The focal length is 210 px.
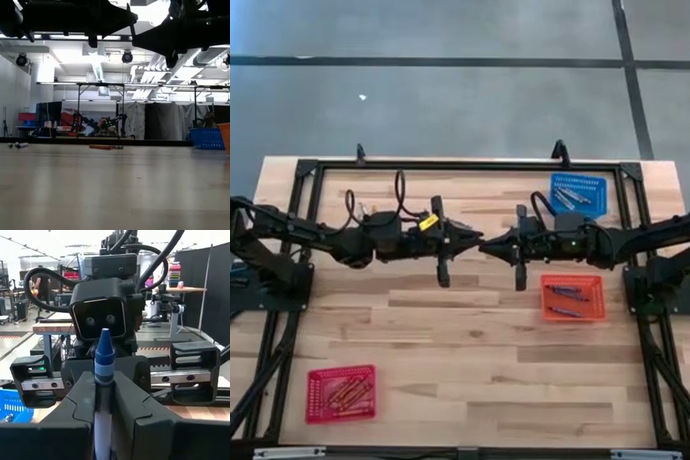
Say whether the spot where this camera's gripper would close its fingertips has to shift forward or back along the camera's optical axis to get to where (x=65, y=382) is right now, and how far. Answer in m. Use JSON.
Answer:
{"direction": "forward", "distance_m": 0.064}

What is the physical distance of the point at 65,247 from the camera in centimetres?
465.2

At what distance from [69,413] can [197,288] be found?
426.7 cm

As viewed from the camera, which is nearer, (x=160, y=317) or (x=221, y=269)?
(x=160, y=317)

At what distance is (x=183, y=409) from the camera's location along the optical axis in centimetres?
55.5

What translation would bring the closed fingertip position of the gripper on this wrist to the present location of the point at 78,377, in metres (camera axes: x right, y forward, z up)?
(-0.022, 0.055, -0.007)

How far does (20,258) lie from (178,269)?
3.50 meters

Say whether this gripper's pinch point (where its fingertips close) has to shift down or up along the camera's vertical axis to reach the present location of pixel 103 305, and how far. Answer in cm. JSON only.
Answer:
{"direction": "up", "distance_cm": 5.3}

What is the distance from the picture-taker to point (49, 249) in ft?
15.17

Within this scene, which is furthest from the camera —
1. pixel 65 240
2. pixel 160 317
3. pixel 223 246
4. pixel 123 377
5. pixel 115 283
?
pixel 65 240

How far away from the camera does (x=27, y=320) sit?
17.869 ft

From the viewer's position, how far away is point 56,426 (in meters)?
0.04

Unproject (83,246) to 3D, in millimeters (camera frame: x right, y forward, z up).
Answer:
(-730, 4678, 2257)

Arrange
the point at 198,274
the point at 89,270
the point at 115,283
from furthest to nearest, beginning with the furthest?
1. the point at 198,274
2. the point at 89,270
3. the point at 115,283

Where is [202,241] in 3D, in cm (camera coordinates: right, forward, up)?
(165.9, 431.2, 199.9)

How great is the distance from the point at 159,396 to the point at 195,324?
13.395 ft

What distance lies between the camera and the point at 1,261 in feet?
14.89

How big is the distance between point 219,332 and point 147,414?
13.284 feet

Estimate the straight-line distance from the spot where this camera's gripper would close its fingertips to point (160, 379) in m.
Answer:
0.09

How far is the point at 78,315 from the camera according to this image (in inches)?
7.00

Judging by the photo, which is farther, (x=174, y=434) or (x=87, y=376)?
(x=87, y=376)

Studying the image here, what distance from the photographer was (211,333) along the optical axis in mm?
3915

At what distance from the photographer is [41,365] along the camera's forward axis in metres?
0.20

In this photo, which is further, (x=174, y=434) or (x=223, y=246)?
(x=223, y=246)

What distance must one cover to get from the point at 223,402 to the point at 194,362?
1.502 ft

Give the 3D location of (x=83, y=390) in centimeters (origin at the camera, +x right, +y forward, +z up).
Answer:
(-1.2, 7.9, -1.8)

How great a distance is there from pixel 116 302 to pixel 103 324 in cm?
2.5
